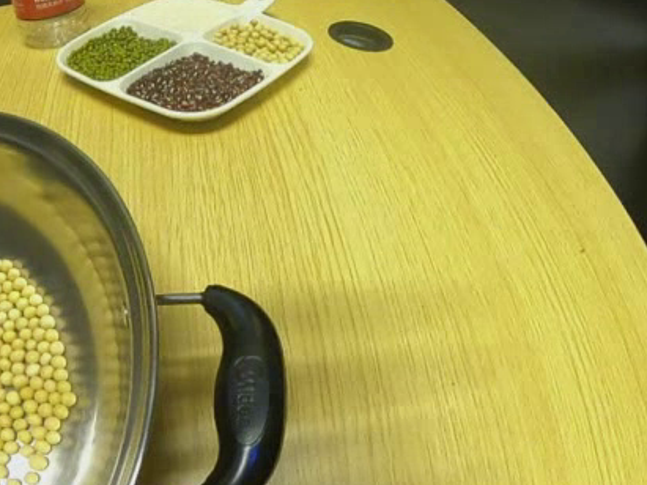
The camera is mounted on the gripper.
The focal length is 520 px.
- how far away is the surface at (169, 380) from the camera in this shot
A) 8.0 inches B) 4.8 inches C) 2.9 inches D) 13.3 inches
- A
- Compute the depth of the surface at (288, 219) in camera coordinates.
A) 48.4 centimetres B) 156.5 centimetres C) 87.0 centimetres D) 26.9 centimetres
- D
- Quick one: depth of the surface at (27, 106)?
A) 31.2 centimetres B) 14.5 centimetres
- A
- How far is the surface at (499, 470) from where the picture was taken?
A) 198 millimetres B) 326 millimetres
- A
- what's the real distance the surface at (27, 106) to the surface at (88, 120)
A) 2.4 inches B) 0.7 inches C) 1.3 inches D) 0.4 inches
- A
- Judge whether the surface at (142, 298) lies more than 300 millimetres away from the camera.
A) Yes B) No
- B
